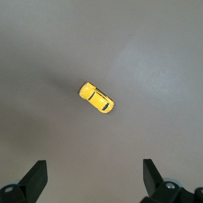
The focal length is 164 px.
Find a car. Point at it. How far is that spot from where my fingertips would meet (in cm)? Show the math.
Where the fingertips would meet: pixel (95, 161), depth ≈ 16.4 cm
Car: pixel (97, 98), depth ≈ 44.3 cm
Ahead = object depth − fingertip depth = 44.3 − 16.4 = 27.9 cm
Right of the fingertips ≈ -1.4 cm
Down from the fingertips ≈ -7.0 cm
Distance = √(ahead² + right² + down²) = √(27.9² + (-1.4)² + (-7.0)²) = 28.8 cm
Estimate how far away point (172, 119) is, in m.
0.482
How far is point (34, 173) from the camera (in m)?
0.125
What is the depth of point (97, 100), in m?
0.443
